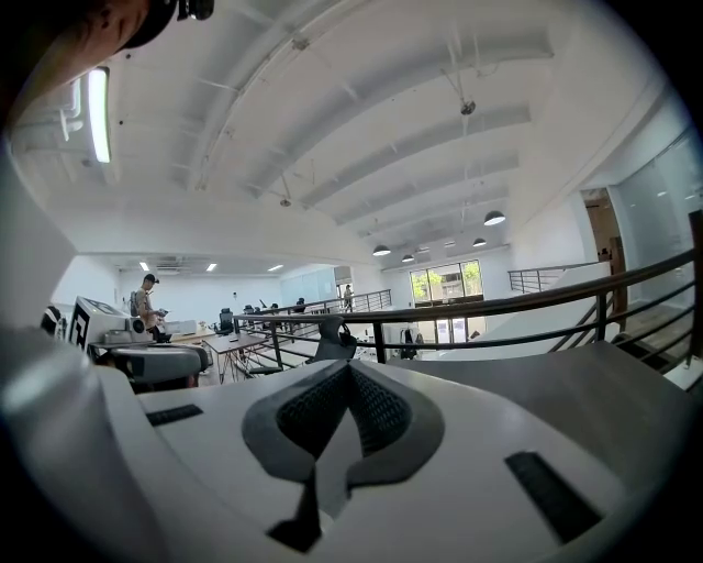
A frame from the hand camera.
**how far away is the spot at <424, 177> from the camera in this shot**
about 372.7cm

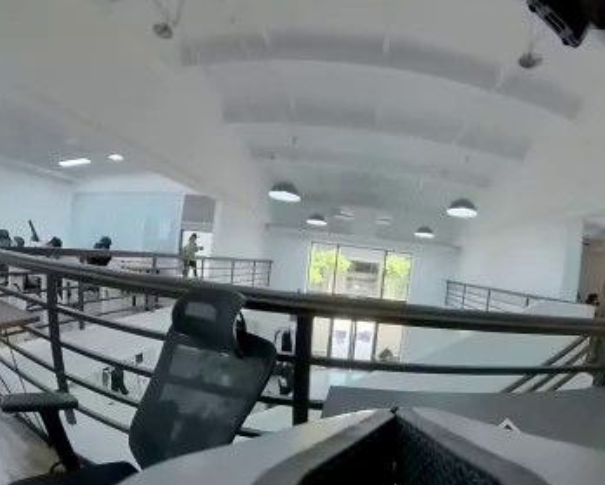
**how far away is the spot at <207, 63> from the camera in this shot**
about 366.0cm

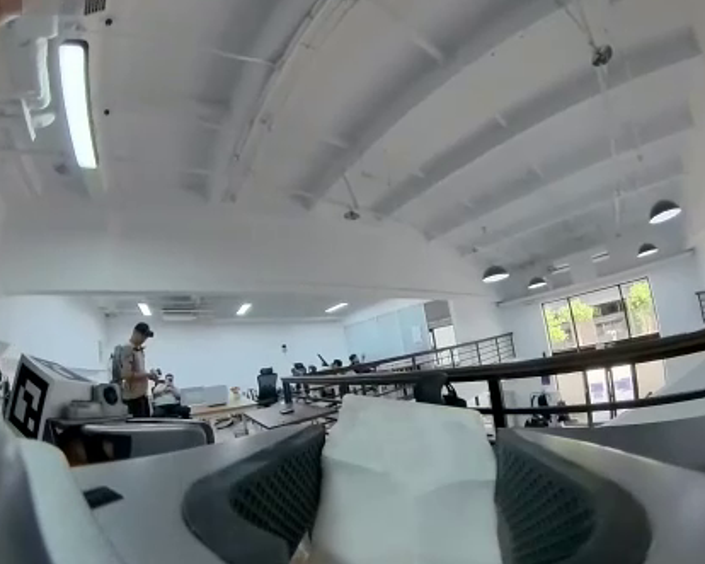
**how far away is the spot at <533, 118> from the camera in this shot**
about 258.3cm

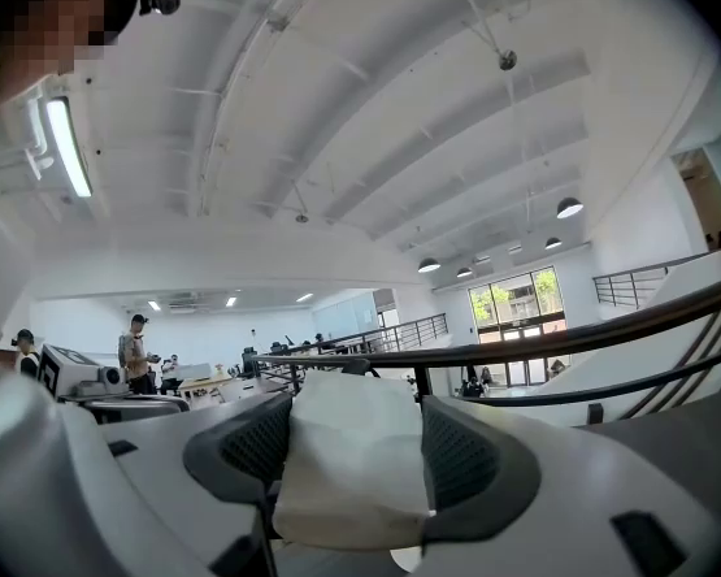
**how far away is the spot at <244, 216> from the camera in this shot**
about 340.5cm

